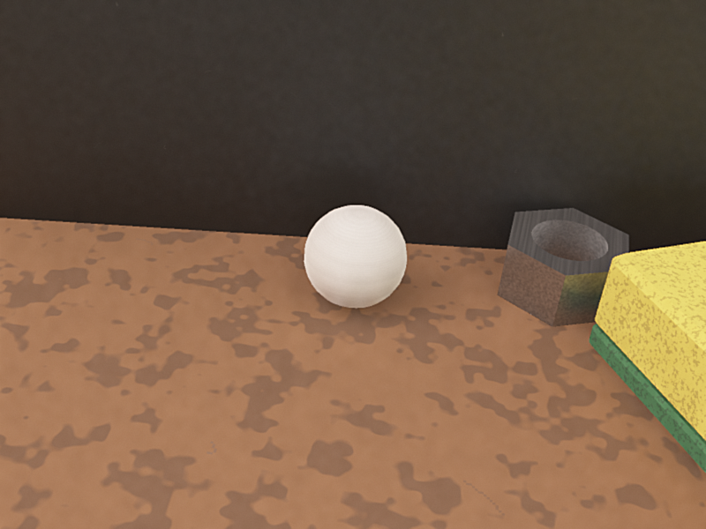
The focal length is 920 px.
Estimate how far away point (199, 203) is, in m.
0.266
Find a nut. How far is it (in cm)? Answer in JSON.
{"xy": [554, 277], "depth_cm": 24.0}
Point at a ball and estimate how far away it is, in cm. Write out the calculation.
Location: (355, 257)
Edge pixels: (304, 256), (406, 256)
Apparent size = 406 - 304 = 102 px
Real size ≈ 2.6 cm
Depth = focal length · real size / apparent size = 920 · 2.6 / 102 = 23.5 cm
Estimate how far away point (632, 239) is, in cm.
27.6
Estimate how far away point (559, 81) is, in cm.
24.7
